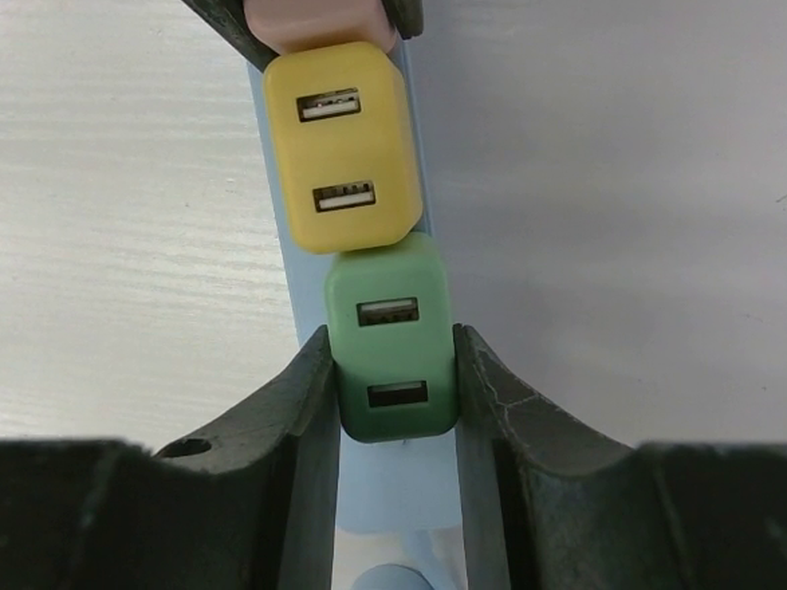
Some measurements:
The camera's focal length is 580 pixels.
* **the green plug near x=385, y=282 grip opening:** 2.5 centimetres
* **more distant: the light blue power strip near x=397, y=492 or the green plug near x=385, y=282:** The light blue power strip
* **the green plug near x=385, y=282 span:** 4.1 centimetres
* **grip width for the yellow plug near x=334, y=93:** 2.7 centimetres
* **the yellow plug near x=334, y=93 depth (from camera):** 11.2 centimetres
* **length of the yellow plug near x=334, y=93:** 3.9 centimetres
